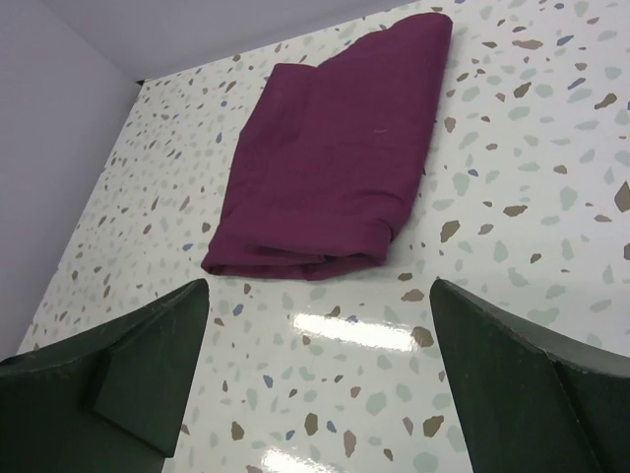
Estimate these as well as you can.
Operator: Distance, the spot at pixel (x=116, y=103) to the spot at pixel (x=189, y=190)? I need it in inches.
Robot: Going straight from the spot at pixel (x=116, y=103) to the spot at pixel (x=189, y=190) covers 16.3 in.
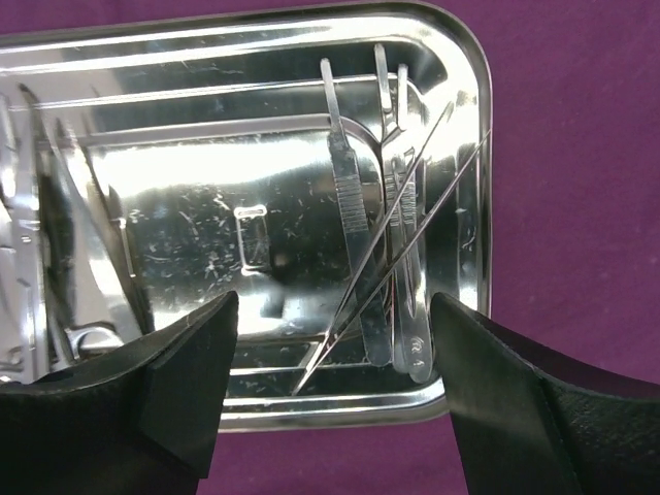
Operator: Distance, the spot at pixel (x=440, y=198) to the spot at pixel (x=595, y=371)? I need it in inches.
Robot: Going straight from the spot at pixel (x=440, y=198) to the spot at pixel (x=595, y=371) covers 3.7 in.
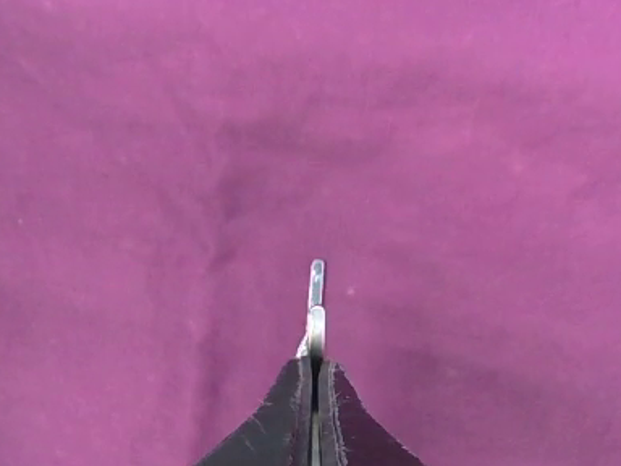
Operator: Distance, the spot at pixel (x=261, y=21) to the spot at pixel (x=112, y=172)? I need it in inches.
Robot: Going straight from the spot at pixel (x=261, y=21) to the spot at pixel (x=112, y=172) covers 2.4 in.
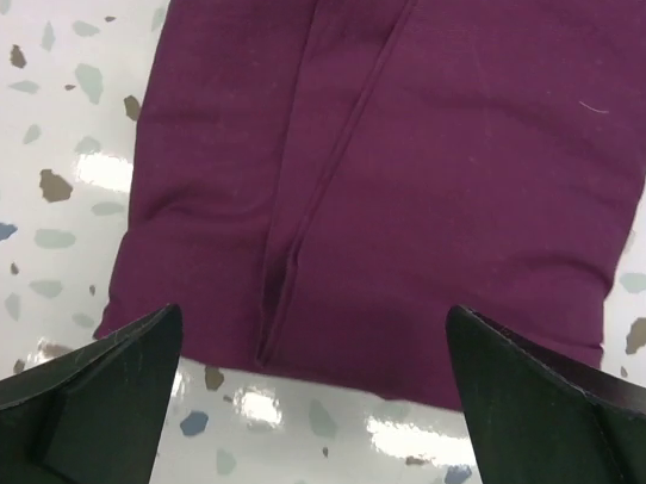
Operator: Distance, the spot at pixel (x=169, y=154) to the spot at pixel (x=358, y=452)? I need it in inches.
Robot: Going straight from the spot at pixel (x=169, y=154) to the spot at pixel (x=358, y=452) covers 7.1 in.
